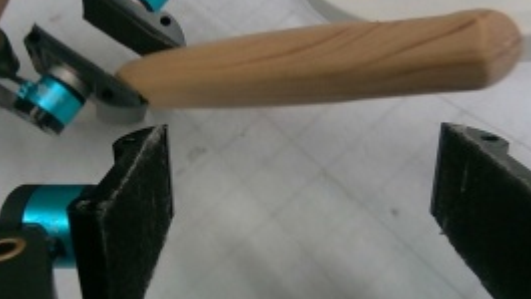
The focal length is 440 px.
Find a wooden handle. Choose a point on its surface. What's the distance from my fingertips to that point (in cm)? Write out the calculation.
Where the fingertips would meet: pixel (293, 162), depth ≈ 11.2 cm
Wooden handle: pixel (337, 63), depth ≈ 9.5 cm
Forward = object depth − fingertip depth = 9.5 − 11.2 = -1.7 cm
Right of the fingertips ≈ 0.8 cm
Down from the fingertips ≈ -2.3 cm
Straight-line distance = √(forward² + right² + down²) = √((-1.7)² + 0.8² + (-2.3)²) = 3.0 cm
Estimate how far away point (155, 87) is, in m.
0.13
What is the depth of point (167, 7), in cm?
25.5
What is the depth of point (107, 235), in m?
0.07
